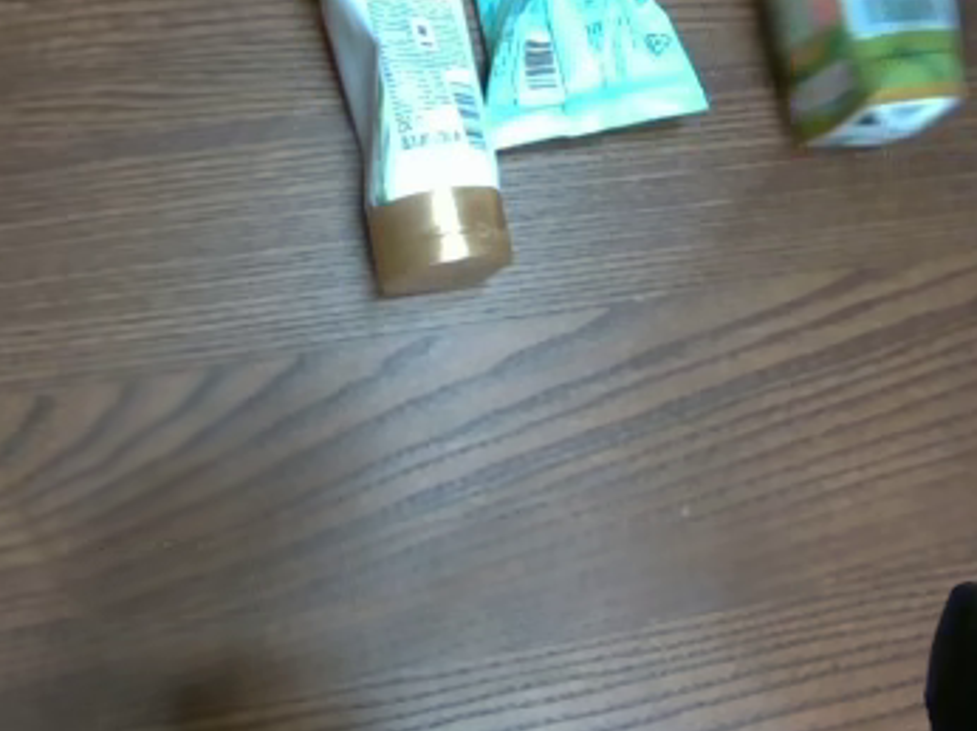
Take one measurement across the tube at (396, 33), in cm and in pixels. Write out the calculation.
Real span ≈ 4.8 cm
Edge pixels: (335, 50), (463, 15)
Span in the image = √((463 − 335)² + (50 − 15)²) = 133 px
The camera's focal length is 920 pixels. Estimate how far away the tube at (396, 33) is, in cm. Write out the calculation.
Distance = focal length × real span ÷ span in the image = 920 × 4.8 ÷ 133 = 33.2 cm
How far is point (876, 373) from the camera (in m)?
0.36
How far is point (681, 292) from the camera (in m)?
0.36
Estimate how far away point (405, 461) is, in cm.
34.2
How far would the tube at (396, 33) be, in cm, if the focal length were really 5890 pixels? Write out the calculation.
Distance = focal length × real span ÷ span in the image = 5890 × 4.8 ÷ 133 = 212.6 cm
